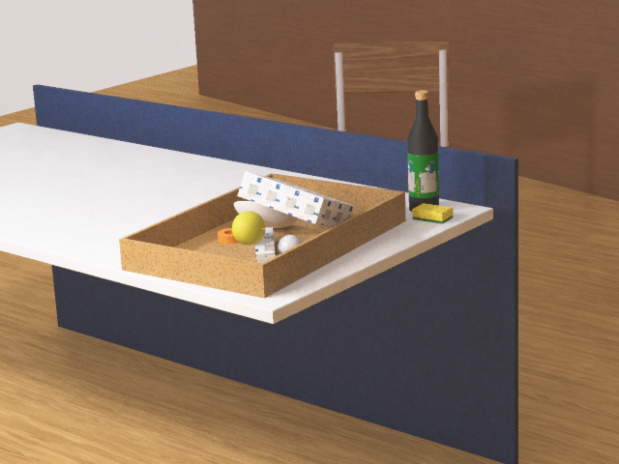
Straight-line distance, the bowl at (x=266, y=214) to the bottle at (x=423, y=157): 0.43 metres.
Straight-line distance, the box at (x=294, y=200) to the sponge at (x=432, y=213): 0.41 metres.
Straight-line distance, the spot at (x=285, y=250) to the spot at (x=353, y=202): 0.39 metres.
